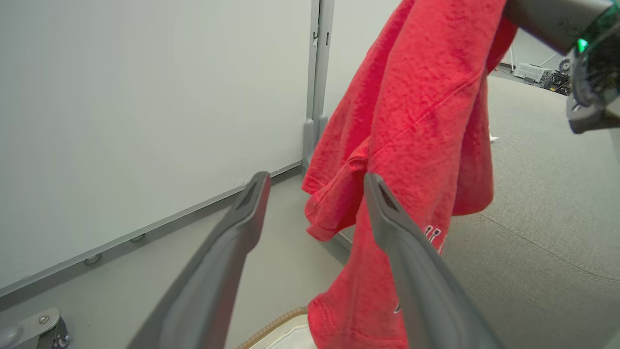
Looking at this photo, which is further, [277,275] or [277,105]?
[277,105]

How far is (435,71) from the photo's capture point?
0.120m

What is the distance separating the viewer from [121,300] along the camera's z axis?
1.680 ft

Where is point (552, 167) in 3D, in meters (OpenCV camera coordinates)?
(0.443, 0.003, 0.410)

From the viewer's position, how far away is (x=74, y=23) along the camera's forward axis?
1.145 ft

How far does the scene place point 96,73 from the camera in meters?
0.399

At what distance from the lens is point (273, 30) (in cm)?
58.6

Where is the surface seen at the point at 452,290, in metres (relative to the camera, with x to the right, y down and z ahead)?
(0.036, 0.032, 0.058)

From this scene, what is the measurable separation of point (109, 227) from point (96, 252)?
0.255 ft

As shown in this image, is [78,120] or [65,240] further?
[65,240]

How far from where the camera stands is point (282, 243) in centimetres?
67.4

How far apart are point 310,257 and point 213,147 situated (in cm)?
39.8

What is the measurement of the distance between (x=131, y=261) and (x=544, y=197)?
887 millimetres

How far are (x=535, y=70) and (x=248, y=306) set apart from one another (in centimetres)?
383.6

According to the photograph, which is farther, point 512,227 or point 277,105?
point 277,105

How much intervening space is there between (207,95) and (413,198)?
1.811ft

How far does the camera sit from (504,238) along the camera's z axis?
334mm

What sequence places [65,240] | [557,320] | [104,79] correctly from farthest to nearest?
[65,240], [104,79], [557,320]

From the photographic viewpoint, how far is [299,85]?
722 millimetres

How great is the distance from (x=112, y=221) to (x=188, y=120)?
297 millimetres

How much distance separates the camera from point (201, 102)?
549mm

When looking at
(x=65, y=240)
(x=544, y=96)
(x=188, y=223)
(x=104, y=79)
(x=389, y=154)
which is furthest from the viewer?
(x=544, y=96)

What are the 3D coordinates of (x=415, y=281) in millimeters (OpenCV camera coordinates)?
(29, 32, 63)
